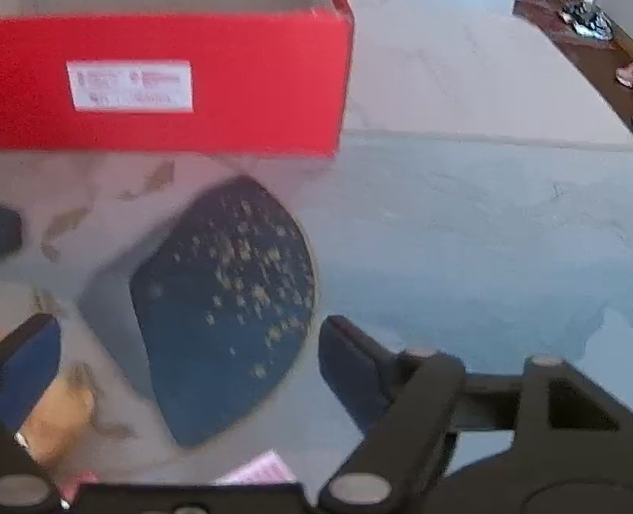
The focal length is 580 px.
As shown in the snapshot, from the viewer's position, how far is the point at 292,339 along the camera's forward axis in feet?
0.952

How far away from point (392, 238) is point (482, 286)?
6.2 centimetres

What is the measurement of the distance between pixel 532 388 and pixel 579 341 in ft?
0.821

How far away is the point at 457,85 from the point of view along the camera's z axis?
487 millimetres

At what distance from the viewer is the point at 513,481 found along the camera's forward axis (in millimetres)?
63

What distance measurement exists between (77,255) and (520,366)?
25.3cm

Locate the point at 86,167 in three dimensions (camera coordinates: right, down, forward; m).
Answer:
(-0.155, -0.060, 0.366)

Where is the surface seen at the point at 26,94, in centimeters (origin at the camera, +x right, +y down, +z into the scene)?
(-18.8, -10.5, 33.4)

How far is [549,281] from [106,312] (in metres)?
0.257

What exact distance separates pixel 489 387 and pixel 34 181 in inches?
13.55

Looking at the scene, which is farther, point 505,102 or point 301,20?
point 505,102

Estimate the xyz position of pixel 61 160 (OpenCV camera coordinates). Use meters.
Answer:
(-0.175, -0.066, 0.367)

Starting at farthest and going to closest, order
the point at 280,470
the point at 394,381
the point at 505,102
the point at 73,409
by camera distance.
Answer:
the point at 505,102 > the point at 280,470 > the point at 73,409 > the point at 394,381

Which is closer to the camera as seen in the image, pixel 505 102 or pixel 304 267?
pixel 304 267

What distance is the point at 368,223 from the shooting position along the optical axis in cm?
35.5

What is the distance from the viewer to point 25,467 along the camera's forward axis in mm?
57

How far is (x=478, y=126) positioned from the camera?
444 millimetres

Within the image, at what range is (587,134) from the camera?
0.458m

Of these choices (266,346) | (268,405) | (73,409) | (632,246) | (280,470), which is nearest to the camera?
(73,409)

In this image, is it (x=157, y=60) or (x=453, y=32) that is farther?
(x=453, y=32)

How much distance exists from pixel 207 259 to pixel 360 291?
87 millimetres

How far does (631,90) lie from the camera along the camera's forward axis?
84.40 inches

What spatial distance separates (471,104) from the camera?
18.40 inches
